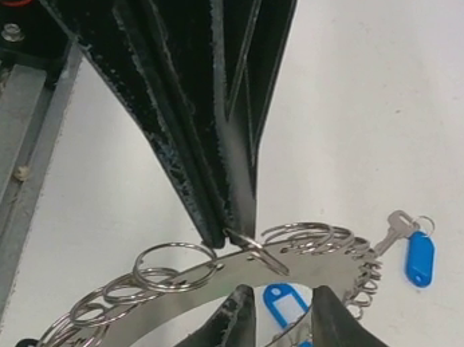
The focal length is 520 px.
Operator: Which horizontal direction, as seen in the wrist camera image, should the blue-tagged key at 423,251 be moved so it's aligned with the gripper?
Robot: left
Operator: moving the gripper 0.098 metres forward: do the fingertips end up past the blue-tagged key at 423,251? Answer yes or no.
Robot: no
